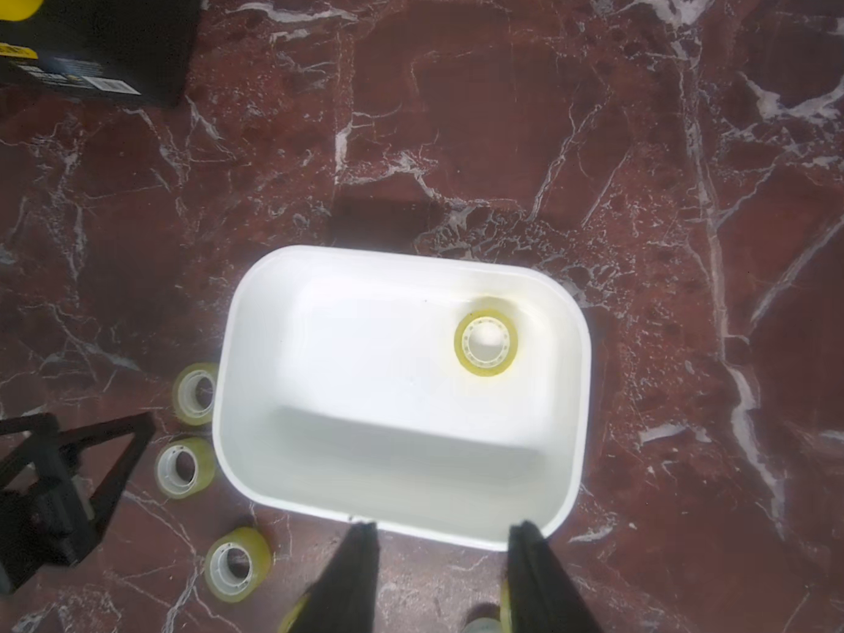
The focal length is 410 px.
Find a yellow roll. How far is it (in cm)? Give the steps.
Position in the image: (231, 587)
Endpoints: (215, 543), (257, 585)
Apparent size = sqrt((257 - 215)^2 + (585 - 543)^2) = 59 px
Actual size: about 4.5 cm
Distance = focal length * actual size / apparent size = 410 * 4.5 / 59 = 31.3 cm
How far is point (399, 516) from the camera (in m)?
0.265
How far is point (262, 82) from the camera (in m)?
0.379
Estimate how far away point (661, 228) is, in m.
0.321
